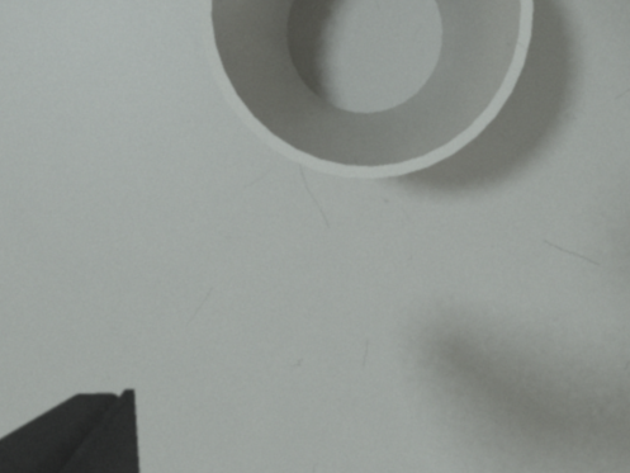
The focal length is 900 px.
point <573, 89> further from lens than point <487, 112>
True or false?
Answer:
True.
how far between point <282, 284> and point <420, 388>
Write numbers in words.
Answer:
Six centimetres.
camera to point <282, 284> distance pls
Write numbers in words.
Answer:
Thirty-two centimetres.
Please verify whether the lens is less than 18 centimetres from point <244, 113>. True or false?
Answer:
False.
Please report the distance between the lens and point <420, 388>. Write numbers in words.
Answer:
Thirty-two centimetres.
